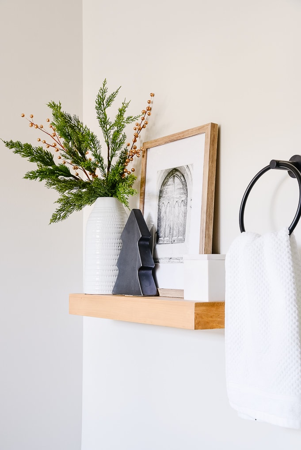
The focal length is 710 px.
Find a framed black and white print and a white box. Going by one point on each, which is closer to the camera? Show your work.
Framed black and white print: at (178, 199), depth ≈ 181.8 cm
White box: at (204, 277), depth ≈ 157.7 cm
Depths: 157.7 < 181.8
Answer: white box
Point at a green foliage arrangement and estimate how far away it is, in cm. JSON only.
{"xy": [85, 155], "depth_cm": 198.8}
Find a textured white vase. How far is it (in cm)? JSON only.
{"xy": [103, 245], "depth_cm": 189.0}
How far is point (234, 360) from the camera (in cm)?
147.4
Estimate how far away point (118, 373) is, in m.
2.07
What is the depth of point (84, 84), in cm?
236.2
